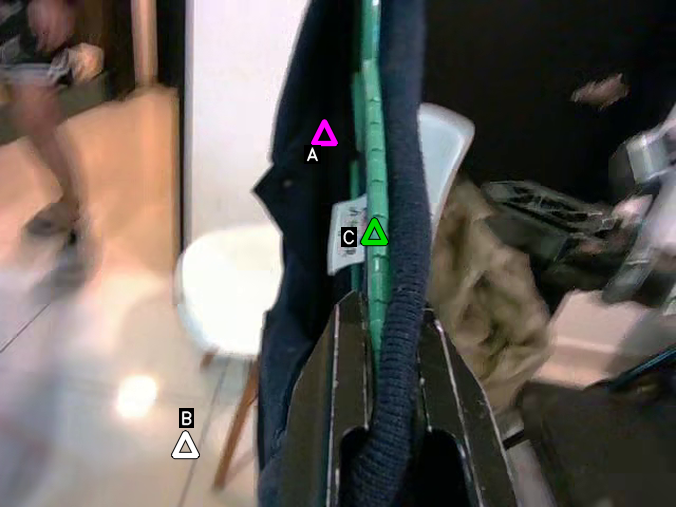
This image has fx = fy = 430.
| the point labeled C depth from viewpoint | 0.089 m |
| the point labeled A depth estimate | 0.172 m |
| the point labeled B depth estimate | 0.909 m |
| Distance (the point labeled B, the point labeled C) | 0.980 m |
